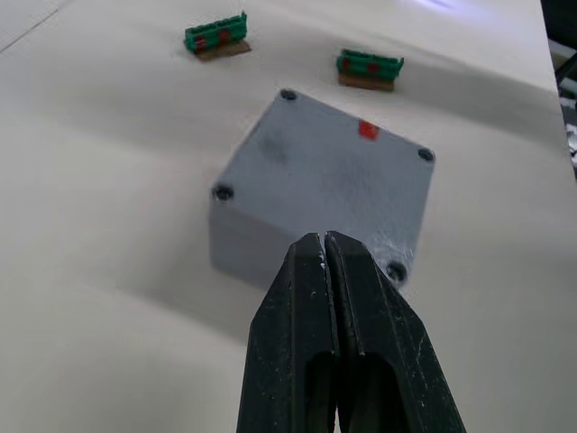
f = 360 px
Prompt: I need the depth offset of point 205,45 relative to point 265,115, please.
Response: about 87 millimeters

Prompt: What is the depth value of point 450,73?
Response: about 286 millimeters

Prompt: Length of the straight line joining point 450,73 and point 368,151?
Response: about 185 millimeters

